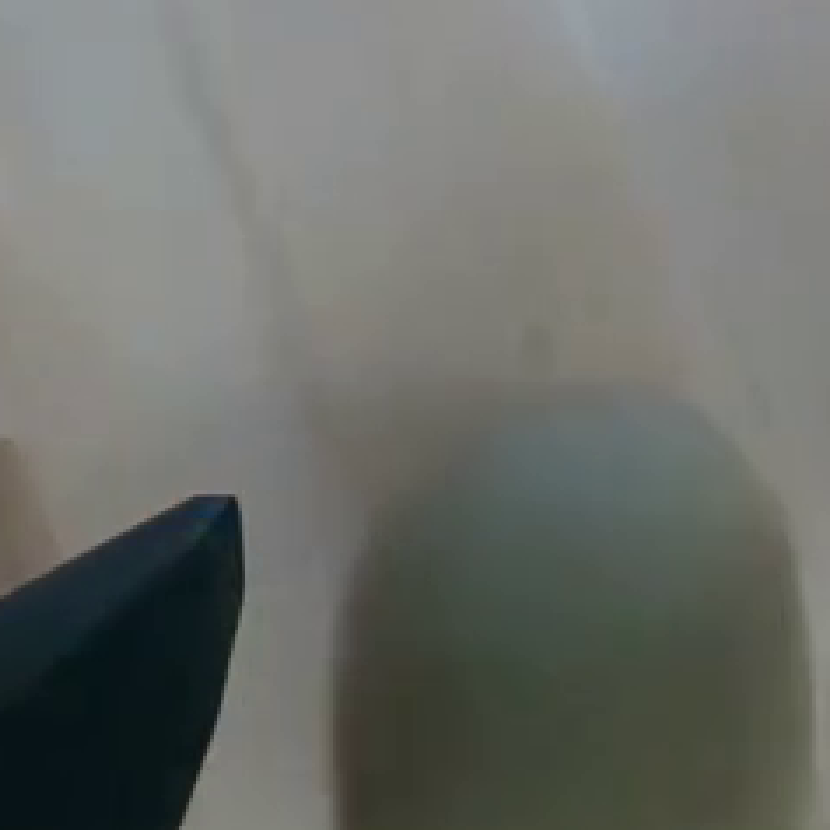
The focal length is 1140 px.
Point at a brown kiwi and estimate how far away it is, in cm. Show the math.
Position in the image: (579, 656)
Endpoints: (337, 677), (810, 677)
Size in pixels = 810 - 337 = 473 px
Actual size ≈ 6.1 cm
Distance = focal length * actual size / size in pixels = 1140 * 6.1 / 473 = 14.7 cm
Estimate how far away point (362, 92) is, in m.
0.141
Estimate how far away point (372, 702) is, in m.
0.150
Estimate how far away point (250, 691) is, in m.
0.152
